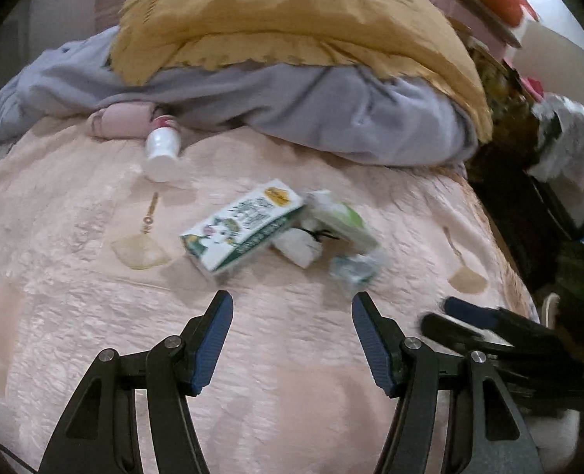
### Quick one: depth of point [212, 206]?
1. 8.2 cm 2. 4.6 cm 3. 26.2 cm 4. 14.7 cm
3

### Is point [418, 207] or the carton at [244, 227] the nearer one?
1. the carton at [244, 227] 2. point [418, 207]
1

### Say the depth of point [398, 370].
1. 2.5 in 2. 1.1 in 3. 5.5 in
1

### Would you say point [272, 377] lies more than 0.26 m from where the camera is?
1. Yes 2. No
2

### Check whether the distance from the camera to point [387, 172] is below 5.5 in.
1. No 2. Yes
1

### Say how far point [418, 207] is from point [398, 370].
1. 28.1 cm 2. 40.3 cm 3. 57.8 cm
1

